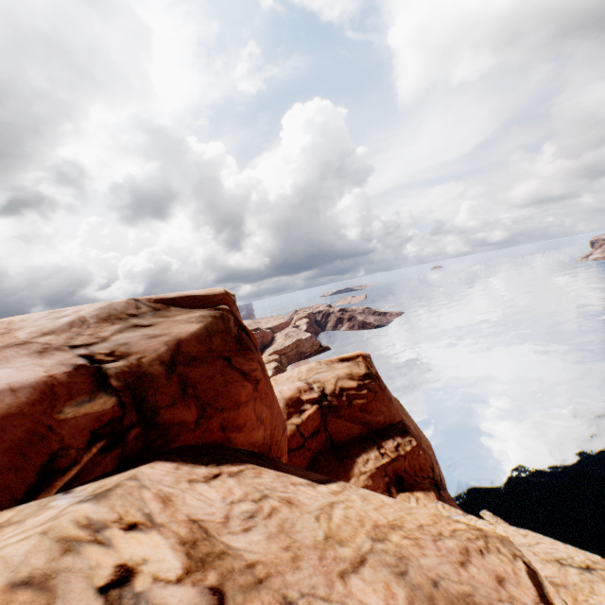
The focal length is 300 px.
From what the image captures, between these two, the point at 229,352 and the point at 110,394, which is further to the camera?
the point at 229,352

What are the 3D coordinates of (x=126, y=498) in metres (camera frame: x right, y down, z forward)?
(-2.57, 2.86, 4.42)

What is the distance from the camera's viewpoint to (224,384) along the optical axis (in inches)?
325

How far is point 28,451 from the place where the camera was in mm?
4762

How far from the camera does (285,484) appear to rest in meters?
6.27

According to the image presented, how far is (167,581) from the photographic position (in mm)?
3393

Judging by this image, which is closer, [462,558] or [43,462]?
[43,462]

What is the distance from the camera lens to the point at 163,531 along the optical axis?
405 centimetres

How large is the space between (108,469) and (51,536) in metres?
2.13

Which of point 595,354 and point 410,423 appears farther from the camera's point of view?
point 595,354

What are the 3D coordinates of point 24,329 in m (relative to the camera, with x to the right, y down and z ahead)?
(-7.05, 0.68, 7.66)

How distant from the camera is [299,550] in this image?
4.51 metres

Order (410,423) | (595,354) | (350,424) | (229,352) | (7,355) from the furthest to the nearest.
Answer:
(595,354) > (410,423) > (350,424) > (229,352) > (7,355)

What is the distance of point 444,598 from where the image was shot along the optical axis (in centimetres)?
449

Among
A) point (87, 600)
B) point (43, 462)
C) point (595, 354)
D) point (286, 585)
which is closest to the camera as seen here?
point (87, 600)

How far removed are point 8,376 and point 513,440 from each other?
5205cm

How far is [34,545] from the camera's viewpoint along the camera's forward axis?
127 inches

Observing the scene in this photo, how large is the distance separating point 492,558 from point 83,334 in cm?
1038

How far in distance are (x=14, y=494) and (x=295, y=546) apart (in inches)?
162

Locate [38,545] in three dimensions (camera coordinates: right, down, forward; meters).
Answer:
(-2.82, 2.60, 3.23)

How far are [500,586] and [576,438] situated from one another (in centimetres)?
4797

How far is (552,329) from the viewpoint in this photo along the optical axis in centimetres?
7806

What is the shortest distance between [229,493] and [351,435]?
18.3 metres
